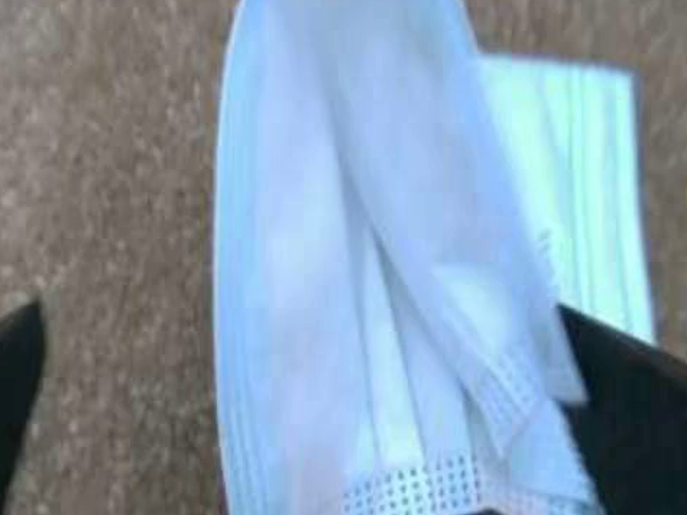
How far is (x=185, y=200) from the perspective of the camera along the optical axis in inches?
6.25

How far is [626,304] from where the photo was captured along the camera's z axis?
160 millimetres

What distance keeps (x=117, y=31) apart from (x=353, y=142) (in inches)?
2.56

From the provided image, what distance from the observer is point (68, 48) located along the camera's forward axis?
17.1 centimetres

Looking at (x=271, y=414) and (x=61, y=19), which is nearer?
(x=271, y=414)

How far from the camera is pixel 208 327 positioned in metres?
0.149

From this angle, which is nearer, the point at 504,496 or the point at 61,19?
the point at 504,496

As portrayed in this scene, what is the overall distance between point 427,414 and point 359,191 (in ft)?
0.128

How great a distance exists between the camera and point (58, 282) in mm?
149

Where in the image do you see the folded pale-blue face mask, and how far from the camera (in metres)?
(394, 271), 0.155 metres

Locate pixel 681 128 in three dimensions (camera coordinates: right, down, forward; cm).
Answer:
(7.6, -2.2, 17.5)

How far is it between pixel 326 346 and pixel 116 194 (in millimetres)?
55

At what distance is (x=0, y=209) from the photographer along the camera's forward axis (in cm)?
15.4

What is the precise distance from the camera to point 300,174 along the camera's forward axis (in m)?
0.157

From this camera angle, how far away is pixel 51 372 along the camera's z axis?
5.57 inches

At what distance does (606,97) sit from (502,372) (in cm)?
6.2

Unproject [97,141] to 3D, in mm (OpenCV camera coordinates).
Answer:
(-59, -21, 162)
